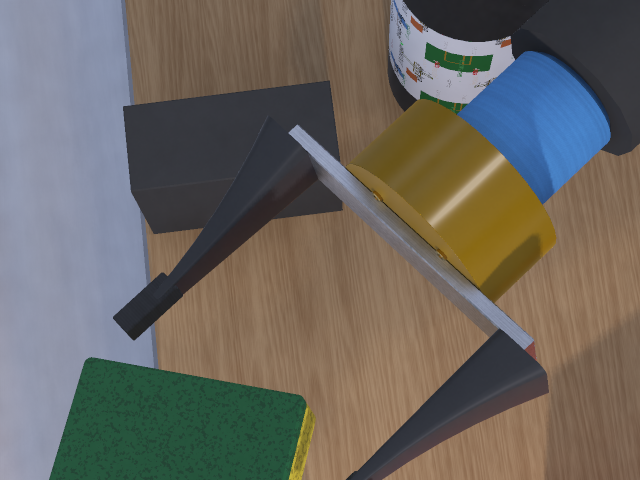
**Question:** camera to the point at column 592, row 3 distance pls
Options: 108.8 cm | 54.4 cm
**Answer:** 54.4 cm

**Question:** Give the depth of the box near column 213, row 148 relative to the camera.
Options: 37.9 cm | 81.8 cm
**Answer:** 81.8 cm

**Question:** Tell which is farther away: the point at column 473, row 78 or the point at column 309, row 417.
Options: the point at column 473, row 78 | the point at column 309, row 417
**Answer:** the point at column 473, row 78

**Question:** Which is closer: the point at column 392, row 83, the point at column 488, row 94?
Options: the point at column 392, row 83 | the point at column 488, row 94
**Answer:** the point at column 488, row 94

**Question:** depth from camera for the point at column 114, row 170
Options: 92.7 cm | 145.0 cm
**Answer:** 145.0 cm

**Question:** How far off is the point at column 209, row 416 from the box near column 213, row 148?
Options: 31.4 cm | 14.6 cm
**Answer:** 31.4 cm

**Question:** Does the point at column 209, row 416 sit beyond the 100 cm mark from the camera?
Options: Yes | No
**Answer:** No

